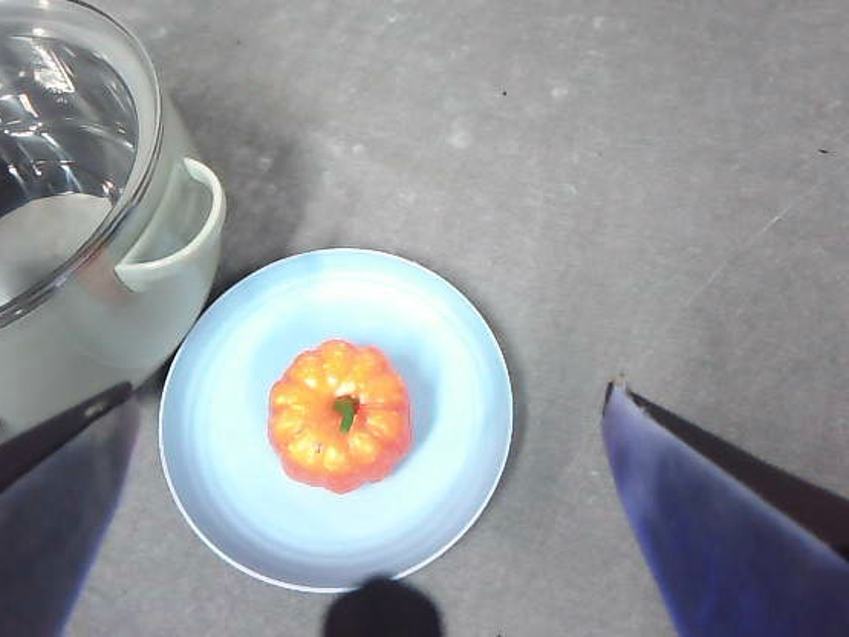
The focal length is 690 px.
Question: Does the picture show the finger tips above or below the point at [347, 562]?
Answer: Above.

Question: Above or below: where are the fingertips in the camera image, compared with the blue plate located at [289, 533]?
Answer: Above.

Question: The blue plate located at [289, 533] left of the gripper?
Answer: Yes.

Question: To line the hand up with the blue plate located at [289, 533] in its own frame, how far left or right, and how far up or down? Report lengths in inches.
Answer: 2 left, then 8 down

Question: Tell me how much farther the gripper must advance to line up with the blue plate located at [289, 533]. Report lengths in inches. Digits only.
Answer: 7

